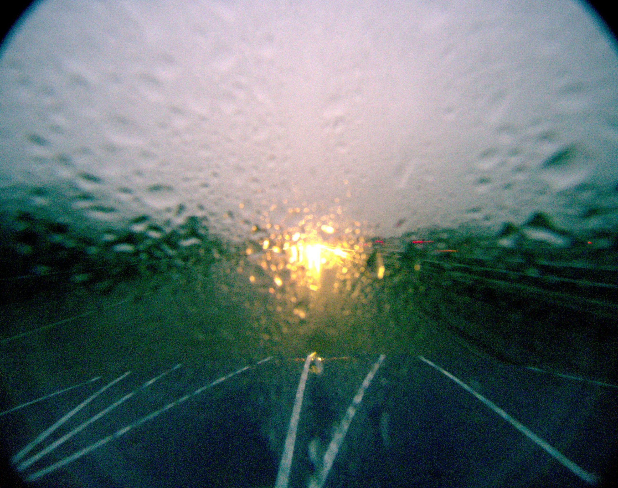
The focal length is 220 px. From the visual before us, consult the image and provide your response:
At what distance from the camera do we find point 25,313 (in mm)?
5971

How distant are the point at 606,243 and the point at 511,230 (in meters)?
62.9

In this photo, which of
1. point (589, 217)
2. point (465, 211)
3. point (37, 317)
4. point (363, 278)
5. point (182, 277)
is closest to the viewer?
point (465, 211)

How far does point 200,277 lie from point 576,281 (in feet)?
43.8

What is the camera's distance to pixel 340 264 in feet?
54.5

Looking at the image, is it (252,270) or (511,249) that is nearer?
(252,270)

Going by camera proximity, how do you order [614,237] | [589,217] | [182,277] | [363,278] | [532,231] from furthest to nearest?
[532,231]
[589,217]
[614,237]
[182,277]
[363,278]

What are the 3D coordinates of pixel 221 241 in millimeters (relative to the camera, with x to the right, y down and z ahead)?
(-12477, -714, 30386)

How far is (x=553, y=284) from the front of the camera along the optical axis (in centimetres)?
432

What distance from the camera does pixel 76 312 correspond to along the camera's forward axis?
579cm

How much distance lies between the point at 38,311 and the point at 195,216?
16351 millimetres

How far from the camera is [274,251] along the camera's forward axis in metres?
49.3

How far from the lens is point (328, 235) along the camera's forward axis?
5670 centimetres

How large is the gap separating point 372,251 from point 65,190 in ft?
60.2

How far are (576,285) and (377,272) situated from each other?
7.82 metres

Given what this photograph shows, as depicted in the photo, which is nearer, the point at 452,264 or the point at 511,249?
the point at 452,264

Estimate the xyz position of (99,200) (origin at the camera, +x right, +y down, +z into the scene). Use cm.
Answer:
(-1205, -264, 1241)

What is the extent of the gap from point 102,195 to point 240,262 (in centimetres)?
1083

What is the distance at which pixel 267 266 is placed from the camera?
16.4 meters

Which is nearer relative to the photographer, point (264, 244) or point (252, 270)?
point (252, 270)

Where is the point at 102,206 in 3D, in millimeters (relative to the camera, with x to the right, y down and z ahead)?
(-12151, -2312, 12686)

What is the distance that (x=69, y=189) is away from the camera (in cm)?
1158

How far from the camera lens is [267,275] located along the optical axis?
458 inches
